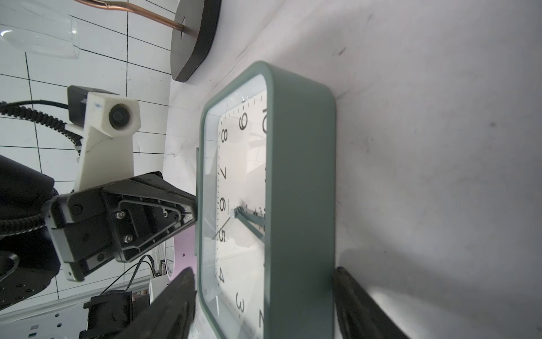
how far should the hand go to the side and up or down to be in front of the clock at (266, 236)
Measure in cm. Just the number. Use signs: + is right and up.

(0.0, 3.1)

